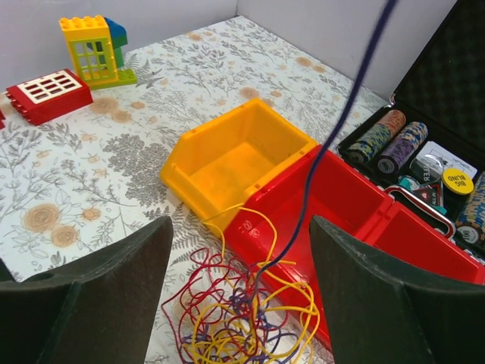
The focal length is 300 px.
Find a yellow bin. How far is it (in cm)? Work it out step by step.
Position in the image: (228, 157)
Endpoints: (178, 196), (280, 115)
Apparent size = sqrt((280 - 178)**2 + (196 - 115)**2) = 130 px
True size ~ 18.3 cm
Depth = focal length * true size / apparent size = 300 * 18.3 / 130 = 42.2 cm
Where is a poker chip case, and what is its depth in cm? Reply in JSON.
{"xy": [440, 94], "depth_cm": 52.7}
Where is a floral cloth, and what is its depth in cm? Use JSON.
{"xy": [81, 186], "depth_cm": 39.7}
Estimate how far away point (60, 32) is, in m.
0.533
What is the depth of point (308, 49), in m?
0.715
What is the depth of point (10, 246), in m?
0.335
